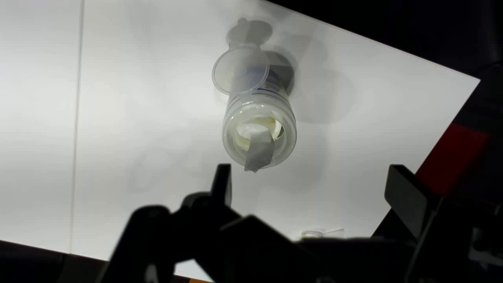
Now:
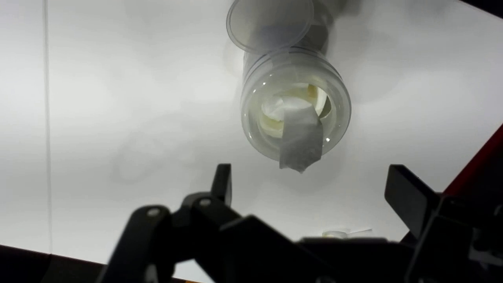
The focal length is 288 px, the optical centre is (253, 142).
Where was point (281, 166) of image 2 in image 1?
[245, 169]
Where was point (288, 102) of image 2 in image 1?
[253, 127]
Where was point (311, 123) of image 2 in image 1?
[267, 141]
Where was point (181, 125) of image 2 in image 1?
[181, 142]
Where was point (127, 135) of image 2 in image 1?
[138, 151]
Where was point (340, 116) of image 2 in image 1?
[289, 136]
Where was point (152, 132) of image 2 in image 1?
[158, 148]
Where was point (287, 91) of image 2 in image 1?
[253, 120]
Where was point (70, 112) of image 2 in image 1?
[93, 133]
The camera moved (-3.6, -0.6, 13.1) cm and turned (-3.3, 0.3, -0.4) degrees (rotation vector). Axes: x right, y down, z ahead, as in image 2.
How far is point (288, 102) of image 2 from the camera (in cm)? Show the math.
Same point in image 1: (253, 127)
Lens distortion: small
With the camera's turn undone = (253, 127) rotated by (3.3, -0.3, 0.4) degrees = (252, 110)
Disparity in x = 252 - 288 = -36 px
Pixels from centre = 252 - 253 = -1 px
Depth = (focal length · move right - pixels from centre · move ahead) / disparity = (288 · (-3.6) - (-1) · 13.1) / (-36) = (-1036.8 - (-13.1)) / (-36) = -1023.7 / (-36) = 28.4 cm
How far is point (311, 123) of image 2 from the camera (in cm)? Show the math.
Same point in image 1: (267, 141)
Lens distortion: small
With the camera's turn undone = (267, 141) rotated by (3.3, -0.3, 0.4) degrees = (266, 124)
Disparity in x = 266 - 311 = -45 px
Pixels from centre = 266 - 253 = 13 px
Depth = (focal length · move right - pixels from centre · move ahead) / disparity = (288 · (-3.6) - 13 · 13.1) / (-45) = (-1036.8 - 170.3) / (-45) = -1207.1 / (-45) = 26.8 cm
